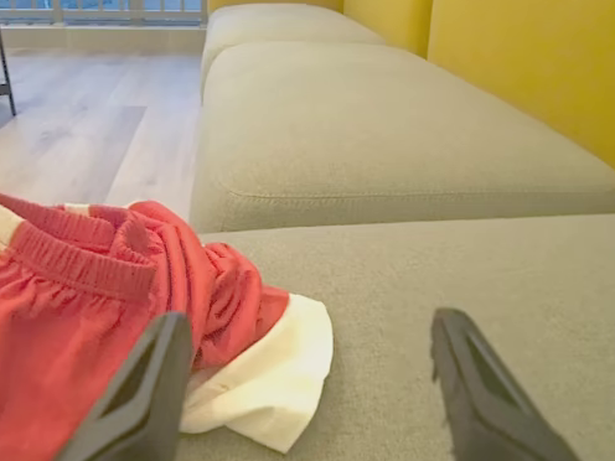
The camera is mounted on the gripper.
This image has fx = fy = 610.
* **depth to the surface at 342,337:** 0.35 metres
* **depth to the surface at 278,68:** 1.24 metres
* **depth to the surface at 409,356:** 0.34 metres
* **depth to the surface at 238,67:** 1.33 metres
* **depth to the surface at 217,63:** 1.50 metres
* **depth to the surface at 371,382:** 0.32 metres
